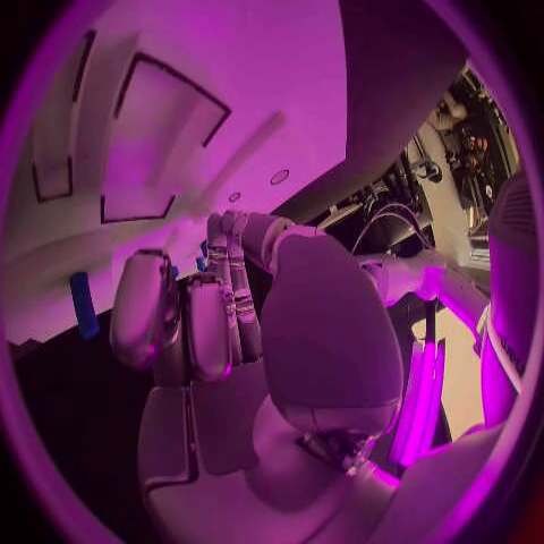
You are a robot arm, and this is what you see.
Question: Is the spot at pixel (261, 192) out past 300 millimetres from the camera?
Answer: no

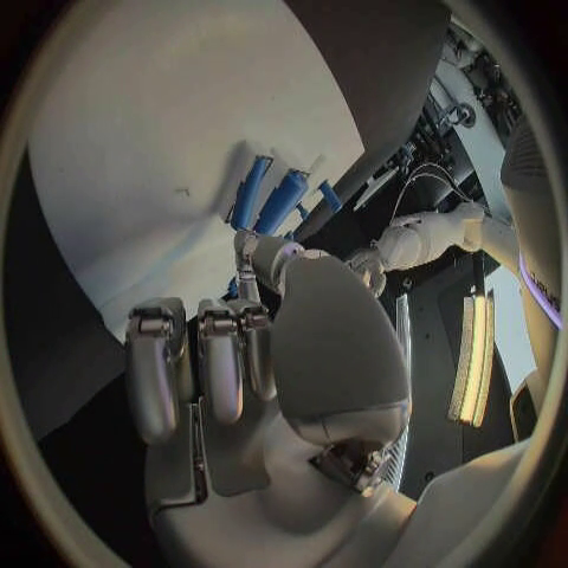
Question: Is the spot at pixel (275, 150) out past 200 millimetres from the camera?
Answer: no

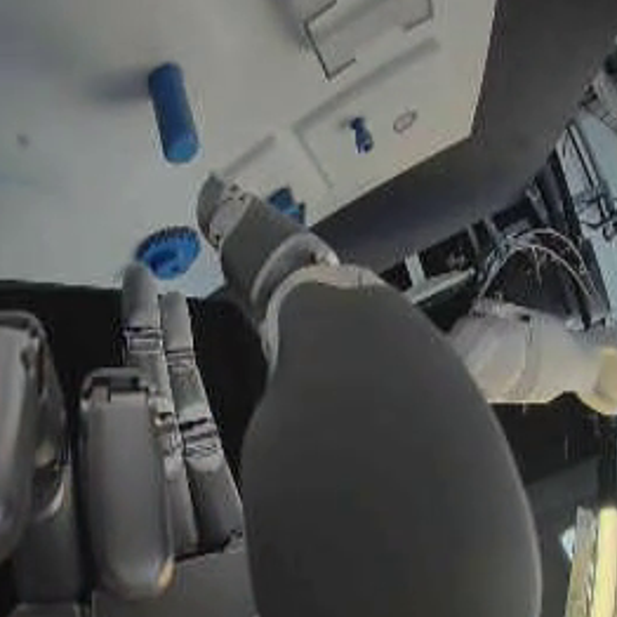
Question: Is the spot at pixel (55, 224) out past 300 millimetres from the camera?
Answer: no

